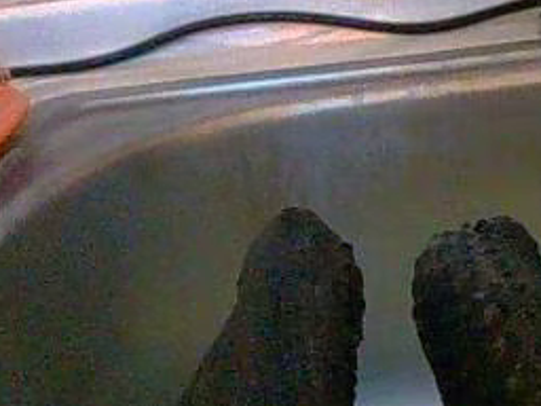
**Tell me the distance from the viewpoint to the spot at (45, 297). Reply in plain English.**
As far as I can tell, the spot at (45, 297) is 0.300 metres from the camera.

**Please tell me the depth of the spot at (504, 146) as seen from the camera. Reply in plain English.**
The distance between the lens and the spot at (504, 146) is 0.359 metres.

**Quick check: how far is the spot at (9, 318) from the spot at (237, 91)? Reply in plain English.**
As the crow flies, the spot at (9, 318) to the spot at (237, 91) is 0.148 metres.

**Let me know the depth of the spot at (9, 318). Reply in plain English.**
From the lens, the spot at (9, 318) is about 0.280 metres away.

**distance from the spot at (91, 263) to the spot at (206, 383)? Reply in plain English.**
Taking depth into account, the spot at (91, 263) and the spot at (206, 383) are 0.259 metres apart.

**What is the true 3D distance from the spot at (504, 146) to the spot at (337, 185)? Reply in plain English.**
The distance separating the spot at (504, 146) and the spot at (337, 185) is roughly 0.074 metres.

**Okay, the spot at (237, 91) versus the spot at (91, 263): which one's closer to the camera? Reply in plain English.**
Comparing the spot at (237, 91) with the spot at (91, 263), the nearer to the camera is the spot at (91, 263).

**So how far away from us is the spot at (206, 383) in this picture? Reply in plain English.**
The camera sees the spot at (206, 383) at a depth of 0.073 metres.

